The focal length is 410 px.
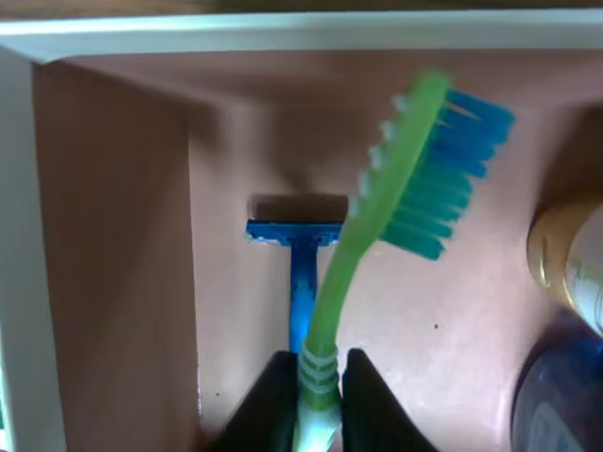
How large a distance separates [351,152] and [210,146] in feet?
0.167

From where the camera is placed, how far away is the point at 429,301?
15.3 cm

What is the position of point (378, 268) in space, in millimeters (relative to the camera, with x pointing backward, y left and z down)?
(-152, -29, 16)

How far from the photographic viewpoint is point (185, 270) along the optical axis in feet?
0.487

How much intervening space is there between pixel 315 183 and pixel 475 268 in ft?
0.219

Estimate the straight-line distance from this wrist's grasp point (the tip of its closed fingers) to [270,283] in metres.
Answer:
0.063

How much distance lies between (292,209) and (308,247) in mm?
19

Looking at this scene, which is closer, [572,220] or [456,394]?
[572,220]

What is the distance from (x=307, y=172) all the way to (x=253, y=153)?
0.021 meters

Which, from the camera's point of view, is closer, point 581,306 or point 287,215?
point 581,306

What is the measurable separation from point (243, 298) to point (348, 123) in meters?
0.076

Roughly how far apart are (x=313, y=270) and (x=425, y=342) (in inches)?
2.19

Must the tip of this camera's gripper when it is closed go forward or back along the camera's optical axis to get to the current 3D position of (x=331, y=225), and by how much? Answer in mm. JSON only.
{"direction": "forward", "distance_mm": 44}

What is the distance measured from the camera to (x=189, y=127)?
5.76 inches

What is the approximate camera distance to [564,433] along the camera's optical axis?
0.414ft

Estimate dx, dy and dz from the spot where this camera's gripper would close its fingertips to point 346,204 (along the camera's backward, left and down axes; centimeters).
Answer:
(-5.4, -1.5, -4.2)

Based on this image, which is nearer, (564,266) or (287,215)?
(564,266)

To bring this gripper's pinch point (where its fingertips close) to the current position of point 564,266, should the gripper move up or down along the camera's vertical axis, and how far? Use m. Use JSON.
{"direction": "up", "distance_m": 0.021}

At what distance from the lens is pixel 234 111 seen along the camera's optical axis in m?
0.145

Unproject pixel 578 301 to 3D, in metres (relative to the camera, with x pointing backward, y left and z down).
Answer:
(-0.118, -0.082, 0.022)

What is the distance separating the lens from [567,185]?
0.464 ft

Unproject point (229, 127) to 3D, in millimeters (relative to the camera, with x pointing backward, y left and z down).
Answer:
(-147, 26, -35)

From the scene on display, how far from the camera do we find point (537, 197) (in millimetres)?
143

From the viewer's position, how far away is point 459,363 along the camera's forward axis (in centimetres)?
15.7

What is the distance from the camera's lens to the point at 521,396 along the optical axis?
0.501 ft
